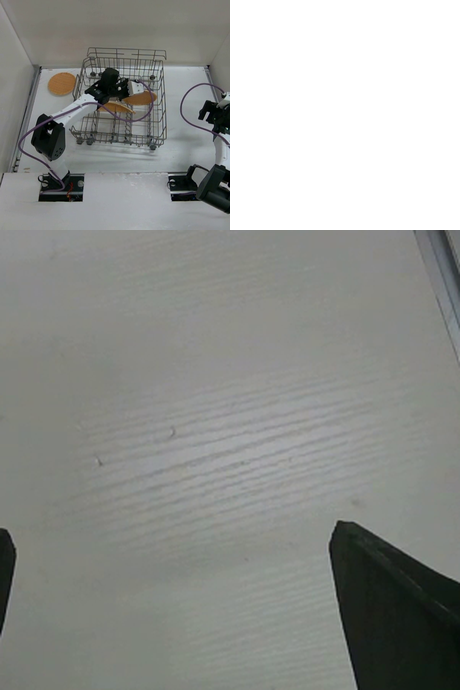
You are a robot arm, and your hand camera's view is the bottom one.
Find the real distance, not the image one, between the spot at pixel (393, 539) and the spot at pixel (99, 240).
about 20.8 centimeters

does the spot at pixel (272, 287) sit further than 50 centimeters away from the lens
no

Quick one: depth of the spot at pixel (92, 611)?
about 27.5 centimeters

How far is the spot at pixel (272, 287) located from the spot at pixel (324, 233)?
about 3.9 centimeters

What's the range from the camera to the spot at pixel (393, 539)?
about 27.9 centimeters

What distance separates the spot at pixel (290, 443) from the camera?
about 28.8 centimeters

